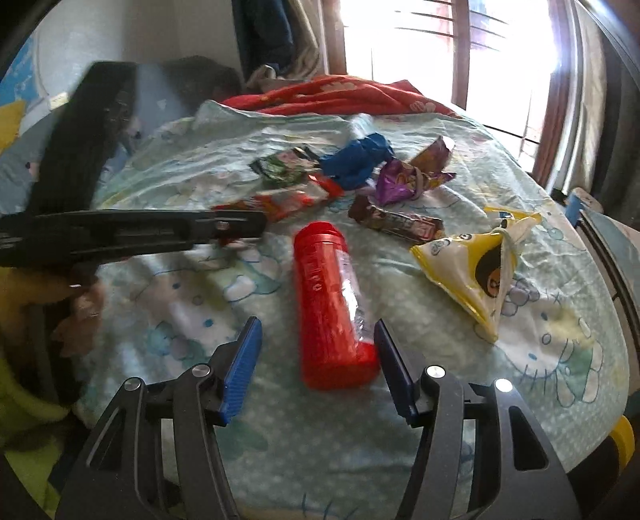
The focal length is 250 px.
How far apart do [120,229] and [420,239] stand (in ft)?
0.576

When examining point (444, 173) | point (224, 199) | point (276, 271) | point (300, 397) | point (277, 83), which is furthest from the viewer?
point (277, 83)

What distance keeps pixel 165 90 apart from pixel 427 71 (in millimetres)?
1575

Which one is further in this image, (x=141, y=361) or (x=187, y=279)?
(x=187, y=279)

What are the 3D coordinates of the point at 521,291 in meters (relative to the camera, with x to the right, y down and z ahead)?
(0.142, 0.020, 0.128)

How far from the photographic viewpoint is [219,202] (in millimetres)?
235

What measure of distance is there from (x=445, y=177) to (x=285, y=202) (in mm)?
150

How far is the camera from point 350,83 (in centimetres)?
51.4

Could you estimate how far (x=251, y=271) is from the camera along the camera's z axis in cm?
16.3

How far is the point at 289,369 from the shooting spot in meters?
0.114

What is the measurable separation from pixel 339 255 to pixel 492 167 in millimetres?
282

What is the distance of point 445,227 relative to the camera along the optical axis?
0.182 meters

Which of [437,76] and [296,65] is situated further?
[437,76]

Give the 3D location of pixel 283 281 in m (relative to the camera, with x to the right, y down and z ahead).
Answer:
(-0.022, 0.012, 0.155)

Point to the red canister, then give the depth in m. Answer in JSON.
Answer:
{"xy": [330, 304], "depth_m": 0.107}

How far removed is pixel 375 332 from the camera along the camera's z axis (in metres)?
0.104

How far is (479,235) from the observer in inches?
5.17

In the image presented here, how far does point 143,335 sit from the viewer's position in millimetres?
131
